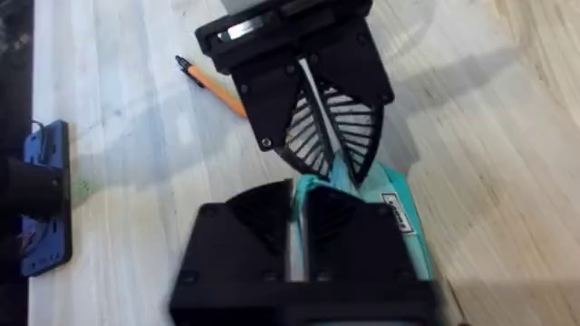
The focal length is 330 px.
<question>Determine whether the spot at (x=351, y=201) or the spot at (x=172, y=66) is closer to the camera.
(a) the spot at (x=172, y=66)
(b) the spot at (x=351, y=201)</question>
<answer>b</answer>
<question>Say how far the spot at (x=92, y=151) is from the spot at (x=378, y=119).
(a) 9.8 cm
(b) 39.2 cm
(c) 15.6 cm
(d) 24.7 cm</question>
<answer>b</answer>
<question>depth from camera for the spot at (x=373, y=170)
(a) 25.0 cm
(b) 43.7 cm
(c) 76.6 cm</question>
<answer>a</answer>
<question>If I'm looking through this camera, how far away is the spot at (x=525, y=206)?
(a) 16.5 cm
(b) 25.2 cm</question>
<answer>b</answer>
